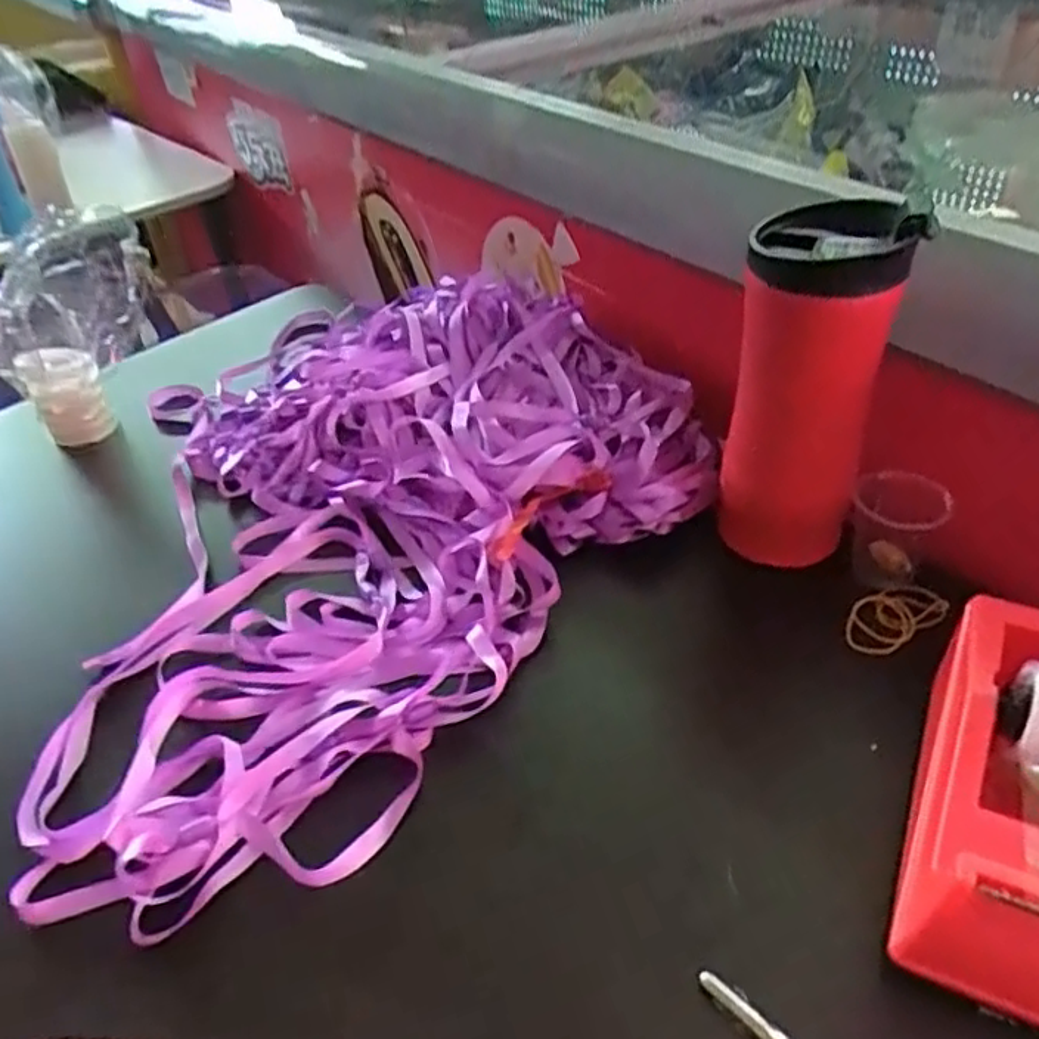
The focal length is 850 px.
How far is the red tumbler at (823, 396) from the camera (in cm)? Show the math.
Edge pixels: (858, 198), (746, 560)
Physical span ≈ 20.2 cm
Span in pixels = √((858 − 746)² + (560 − 198)²) = 379 px
Distance = focal length × physical span / span in pixels = 850 × 20.2 / 379 = 45.3 cm
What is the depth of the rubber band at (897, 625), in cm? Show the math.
Edge pixels: (850, 649), (936, 593)
Physical span ≈ 5.5 cm
Span in pixels = √((936 − 850)² + (649 − 593)²) = 103 px
Distance = focal length × physical span / span in pixels = 850 × 5.5 / 103 = 45.4 cm
